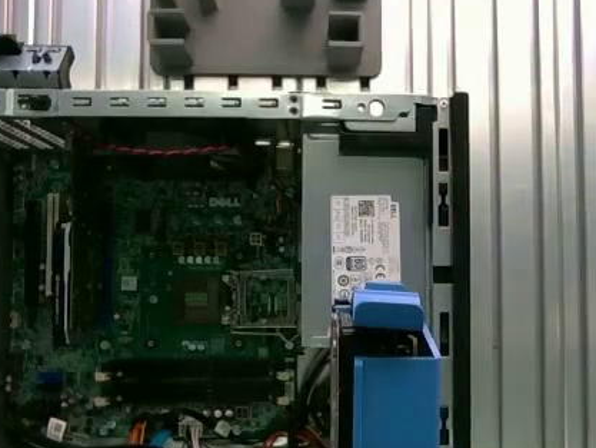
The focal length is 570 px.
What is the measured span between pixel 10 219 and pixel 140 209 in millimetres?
111

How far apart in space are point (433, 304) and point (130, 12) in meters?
0.39

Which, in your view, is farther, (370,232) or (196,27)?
(196,27)

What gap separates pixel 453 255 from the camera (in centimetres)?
33.3

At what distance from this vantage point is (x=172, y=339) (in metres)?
0.49

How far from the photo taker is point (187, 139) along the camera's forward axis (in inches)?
14.14

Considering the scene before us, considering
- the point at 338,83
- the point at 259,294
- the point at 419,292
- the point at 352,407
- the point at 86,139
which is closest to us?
the point at 352,407

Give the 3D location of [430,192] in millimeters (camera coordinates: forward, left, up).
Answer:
(342, -81, 19)

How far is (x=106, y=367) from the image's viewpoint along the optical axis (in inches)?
18.98

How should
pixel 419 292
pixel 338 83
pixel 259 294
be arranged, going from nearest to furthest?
pixel 419 292 → pixel 259 294 → pixel 338 83

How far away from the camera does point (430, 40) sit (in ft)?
1.71

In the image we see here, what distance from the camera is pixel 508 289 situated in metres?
0.49

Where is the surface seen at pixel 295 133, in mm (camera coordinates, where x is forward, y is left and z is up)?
(384, 1, 60)

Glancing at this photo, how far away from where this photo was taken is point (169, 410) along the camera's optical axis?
1.558 ft

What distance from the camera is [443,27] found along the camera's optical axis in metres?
0.52

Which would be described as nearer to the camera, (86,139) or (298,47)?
(86,139)

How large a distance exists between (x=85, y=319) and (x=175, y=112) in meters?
0.19

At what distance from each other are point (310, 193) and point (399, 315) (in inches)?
8.91

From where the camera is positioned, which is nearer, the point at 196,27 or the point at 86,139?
the point at 86,139

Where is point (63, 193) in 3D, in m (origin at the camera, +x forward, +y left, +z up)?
(0.499, 0.198, 0.025)

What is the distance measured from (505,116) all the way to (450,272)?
239mm

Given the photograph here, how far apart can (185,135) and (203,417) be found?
239mm

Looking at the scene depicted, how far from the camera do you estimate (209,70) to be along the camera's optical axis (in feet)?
1.71
